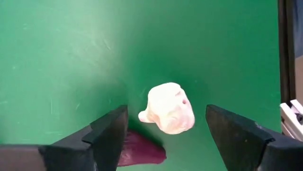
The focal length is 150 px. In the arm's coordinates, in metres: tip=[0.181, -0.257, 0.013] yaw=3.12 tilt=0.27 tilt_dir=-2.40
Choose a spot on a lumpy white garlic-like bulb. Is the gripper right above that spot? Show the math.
Lumpy white garlic-like bulb: at (168, 108)
Spot straight below the gripper: (166, 114)
Gap right in the picture ≈ -0.001 m
Gap up in the picture ≈ 0.007 m
Picture right, in the arm's axes = (cos(yaw), sin(yaw)) = (cos(3.12), sin(3.12)) = (-1.000, 0.022)
Picture up, in the arm's axes = (-sin(yaw), cos(yaw)) = (-0.022, -1.000)
Move = gap right * picture right + gap up * picture up = -0.001 * (-1.000, 0.022) + 0.007 * (-0.022, -1.000) = (0.001, -0.007) m
Target = tip + move = (0.181, -0.257) + (0.001, -0.007) = (0.182, -0.264) m
Distance to move = sqrt(0.001^2 + (-0.007)^2) = 0.007 m
Lined up (within 0.02 m)? 0.007 < 0.02, so yes
